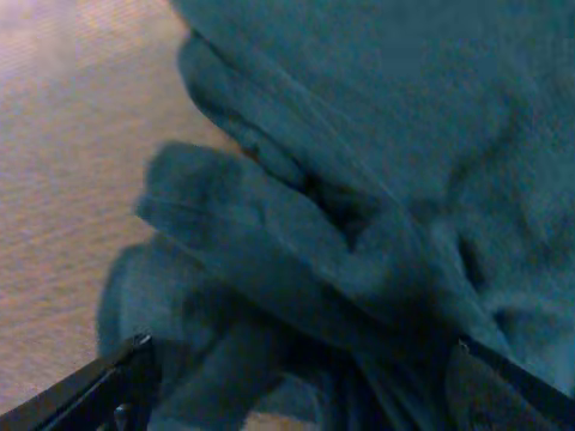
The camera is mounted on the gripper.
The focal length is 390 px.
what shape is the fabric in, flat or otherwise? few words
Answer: crumpled, with raised folds
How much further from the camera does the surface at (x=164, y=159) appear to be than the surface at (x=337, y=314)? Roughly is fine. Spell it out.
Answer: Four centimetres
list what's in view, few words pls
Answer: dark teal cloth, wooden surface, dark gripper tips
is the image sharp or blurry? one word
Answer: blurry
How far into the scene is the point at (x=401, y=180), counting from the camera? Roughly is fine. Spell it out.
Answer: Thirteen centimetres
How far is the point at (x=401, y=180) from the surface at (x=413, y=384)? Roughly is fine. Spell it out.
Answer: Six centimetres
